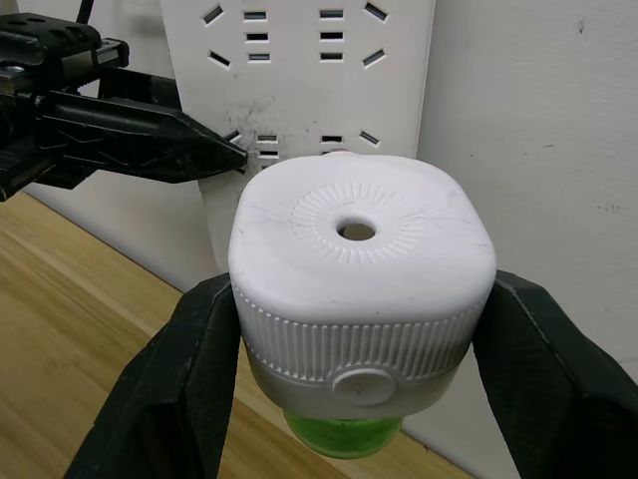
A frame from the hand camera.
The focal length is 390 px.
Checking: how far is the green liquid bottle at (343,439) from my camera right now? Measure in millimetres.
101

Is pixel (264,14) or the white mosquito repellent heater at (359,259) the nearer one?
white mosquito repellent heater at (359,259)

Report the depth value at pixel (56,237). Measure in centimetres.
45.4

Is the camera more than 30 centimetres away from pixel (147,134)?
no

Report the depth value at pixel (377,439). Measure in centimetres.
10.5

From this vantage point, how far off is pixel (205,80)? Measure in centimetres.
13.6

